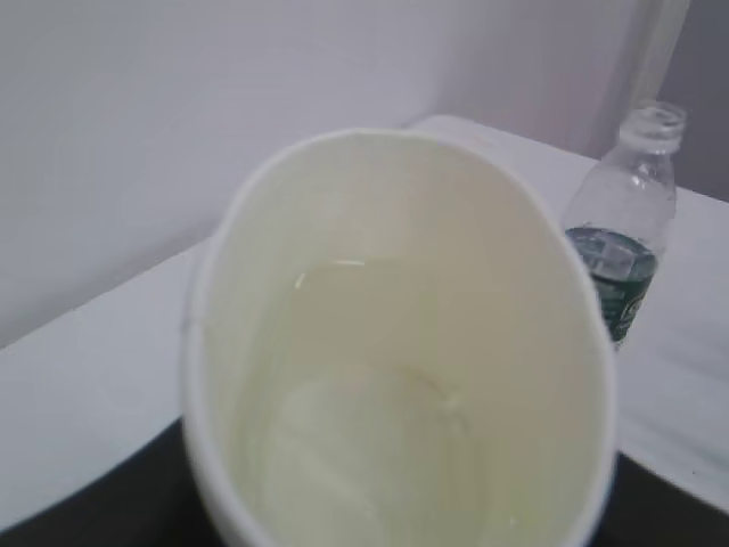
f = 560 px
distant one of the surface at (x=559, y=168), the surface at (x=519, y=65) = The surface at (x=519, y=65)
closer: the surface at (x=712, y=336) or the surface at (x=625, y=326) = The surface at (x=625, y=326)
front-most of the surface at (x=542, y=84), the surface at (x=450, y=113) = The surface at (x=450, y=113)
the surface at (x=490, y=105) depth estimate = 0.831 metres
